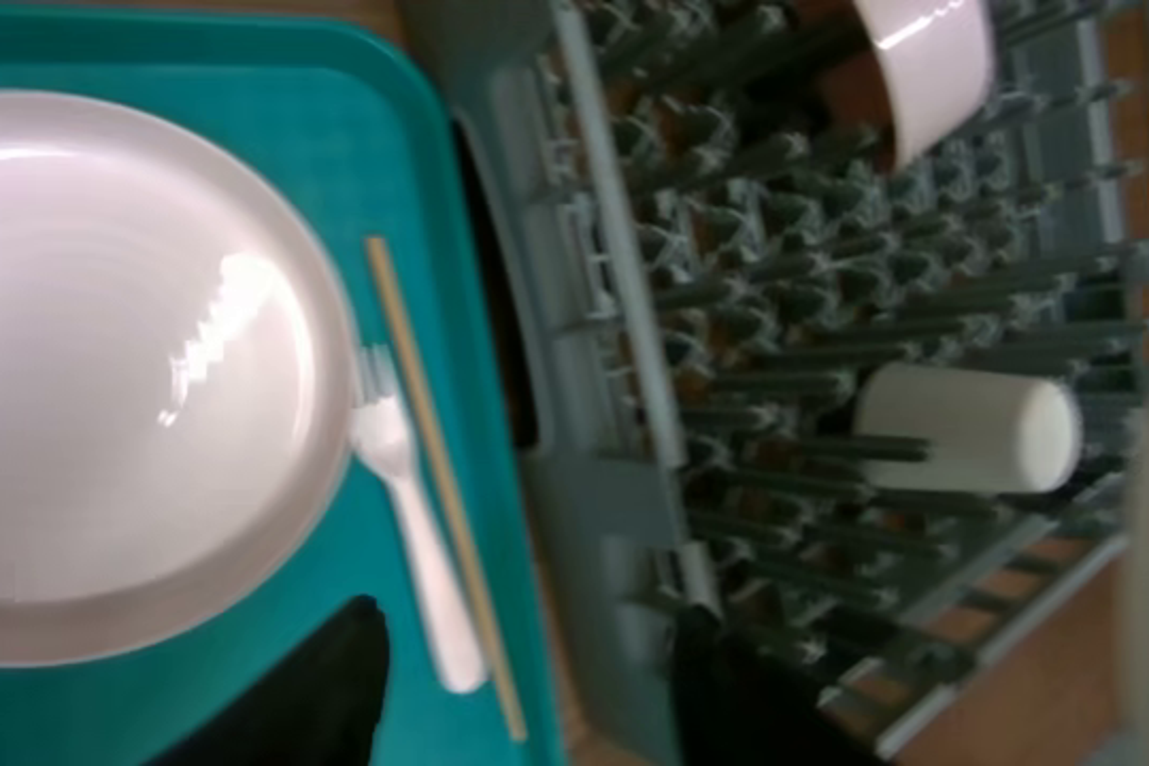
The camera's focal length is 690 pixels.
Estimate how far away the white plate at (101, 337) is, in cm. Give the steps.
Physical span: about 18.8 cm
Edge pixels: (101, 103), (101, 654)
Span in pixels = 654 - 103 = 551 px
Depth = focal length * physical span / span in pixels = 690 * 18.8 / 551 = 23.5 cm
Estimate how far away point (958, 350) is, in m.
0.47
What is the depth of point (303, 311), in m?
0.28
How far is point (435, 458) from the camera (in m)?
0.30
